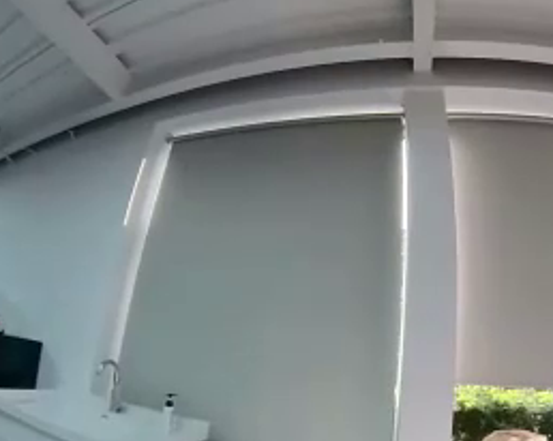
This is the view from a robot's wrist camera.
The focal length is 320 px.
* **the point at [509, 48] z-depth:** 1.36 m
* **deeper object, the point at [88, 144] vs the point at [54, 260]:** the point at [88, 144]
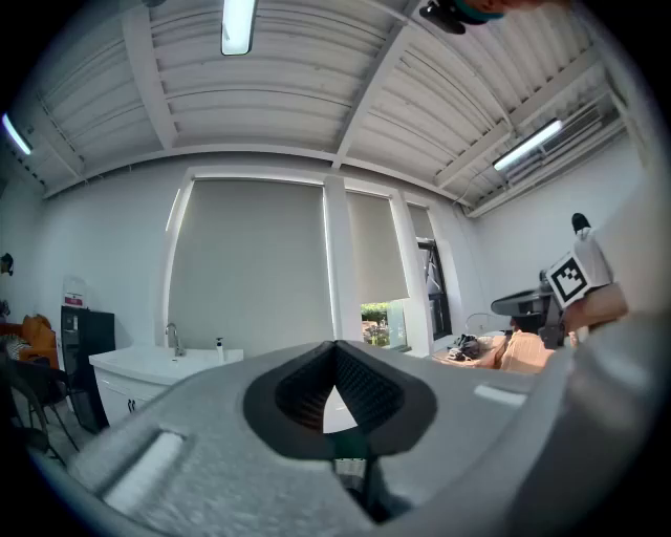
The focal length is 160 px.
* **the point at [351, 227] z-depth:** 1.81 m
* **deeper object, the point at [413, 239] vs the point at [210, 216]:** the point at [413, 239]
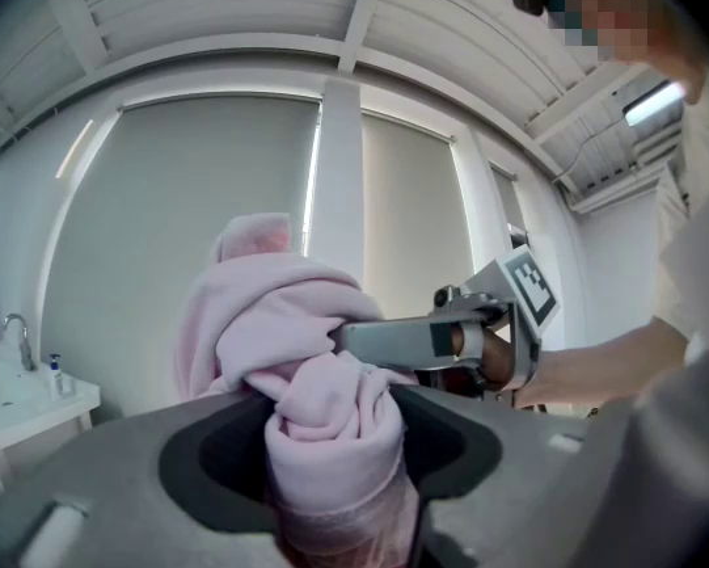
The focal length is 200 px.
* **the point at [253, 154] z-depth:** 0.82 m
* **deeper object, the point at [152, 249] vs the point at [459, 127]:** the point at [459, 127]
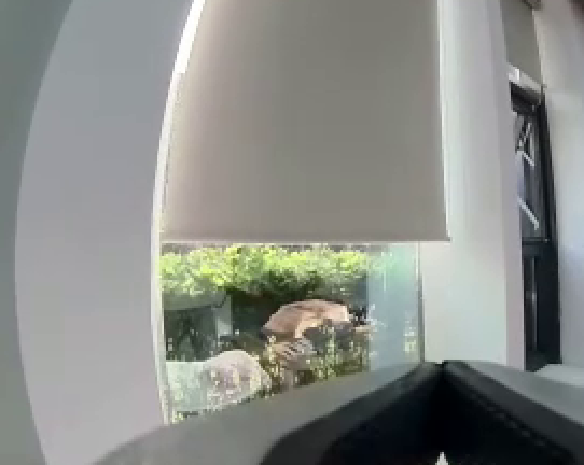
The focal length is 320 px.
* **the point at [501, 216] z-depth:** 0.76 m
* **deeper object, the point at [302, 246] vs the point at [578, 229]:** the point at [578, 229]
